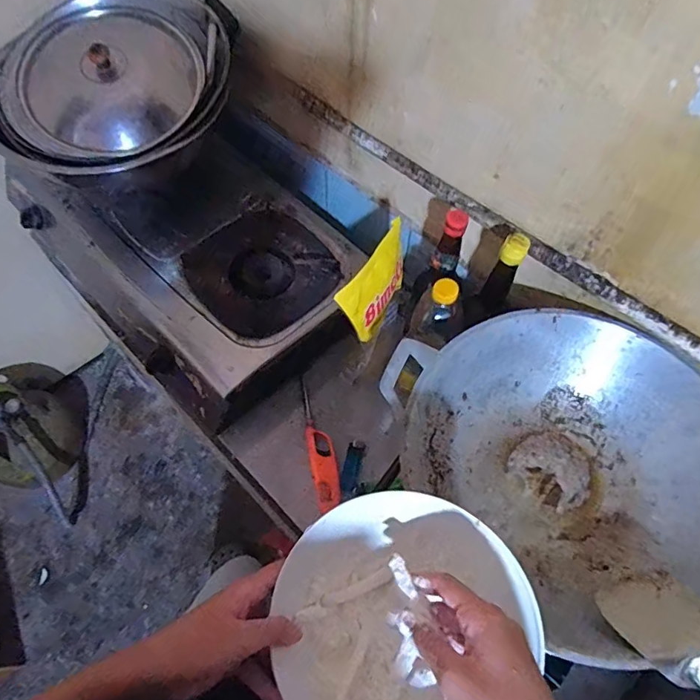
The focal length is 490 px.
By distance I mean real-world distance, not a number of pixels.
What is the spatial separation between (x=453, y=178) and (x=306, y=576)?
1.911 ft

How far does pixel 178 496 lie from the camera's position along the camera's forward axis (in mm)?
1340

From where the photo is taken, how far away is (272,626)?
0.334 metres

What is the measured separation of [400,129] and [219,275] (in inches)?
14.27

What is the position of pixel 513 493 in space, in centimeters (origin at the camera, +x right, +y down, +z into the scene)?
(20.7, 18.4, 62.5)

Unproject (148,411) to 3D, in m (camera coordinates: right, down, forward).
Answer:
(-0.613, 0.190, 1.455)

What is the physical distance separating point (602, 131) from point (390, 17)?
1.028ft

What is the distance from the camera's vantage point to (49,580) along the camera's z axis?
1216 millimetres

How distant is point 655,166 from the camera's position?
53.7 cm

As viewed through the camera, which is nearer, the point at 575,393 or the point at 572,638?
the point at 572,638

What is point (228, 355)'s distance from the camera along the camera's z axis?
0.737 metres

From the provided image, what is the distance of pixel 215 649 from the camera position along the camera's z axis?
31.6cm

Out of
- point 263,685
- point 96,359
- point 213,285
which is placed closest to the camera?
point 263,685

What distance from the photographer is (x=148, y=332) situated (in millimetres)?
808

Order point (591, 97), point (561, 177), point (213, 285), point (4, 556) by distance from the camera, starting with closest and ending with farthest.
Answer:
point (591, 97) → point (561, 177) → point (213, 285) → point (4, 556)

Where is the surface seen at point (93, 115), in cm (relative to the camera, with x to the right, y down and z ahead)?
(-41.8, -37.8, 81.4)

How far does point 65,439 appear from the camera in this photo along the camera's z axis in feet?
4.140

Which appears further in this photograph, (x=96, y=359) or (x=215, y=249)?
(x=96, y=359)

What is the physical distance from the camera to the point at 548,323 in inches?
25.73

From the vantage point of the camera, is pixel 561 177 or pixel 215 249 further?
pixel 215 249

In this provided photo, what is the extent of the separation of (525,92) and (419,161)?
18.5 centimetres

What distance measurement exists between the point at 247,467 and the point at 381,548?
0.452m

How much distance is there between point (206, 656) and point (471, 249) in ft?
2.215
